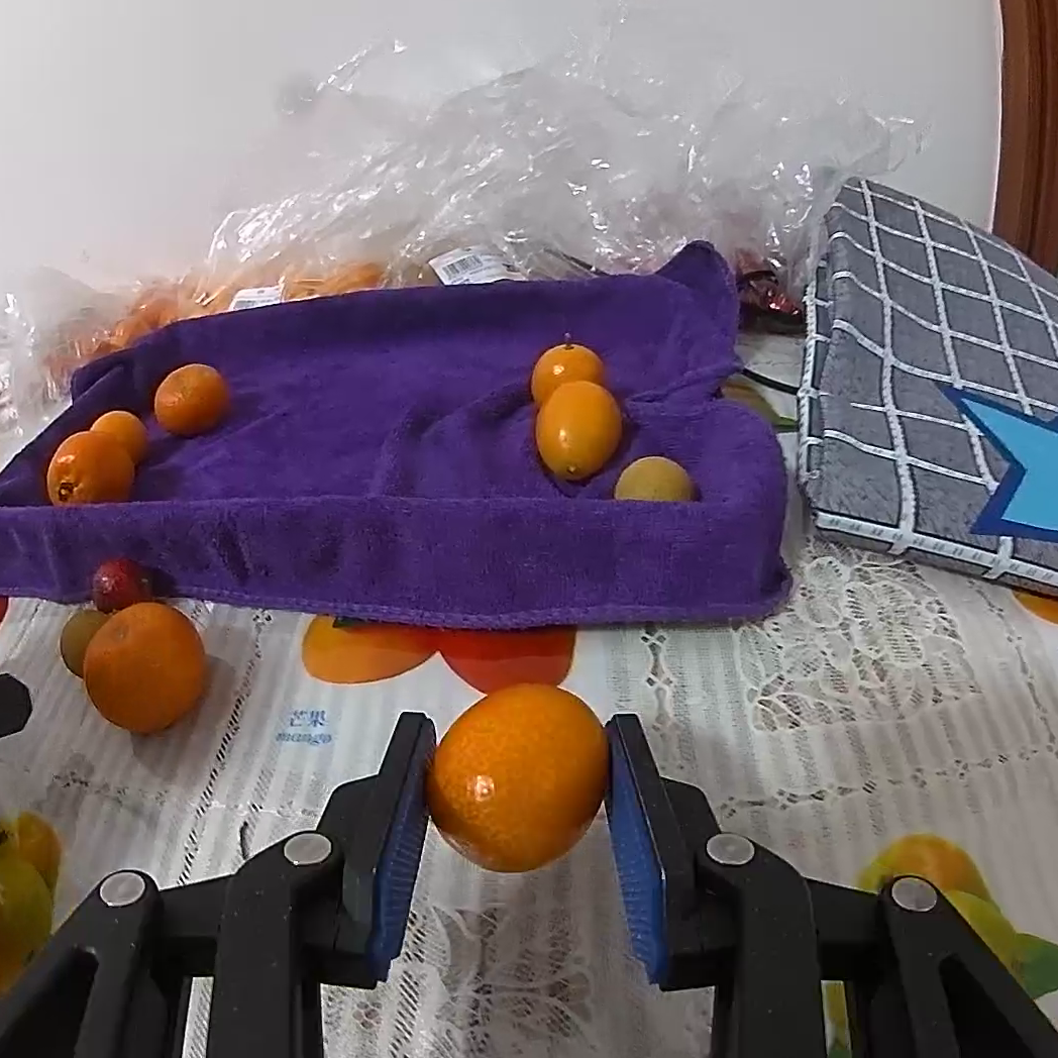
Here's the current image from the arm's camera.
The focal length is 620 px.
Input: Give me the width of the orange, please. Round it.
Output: Roughly 3 centimetres.
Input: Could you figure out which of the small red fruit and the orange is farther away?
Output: The small red fruit.
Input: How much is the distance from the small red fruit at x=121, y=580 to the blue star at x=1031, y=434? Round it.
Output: Roughly 38 centimetres.
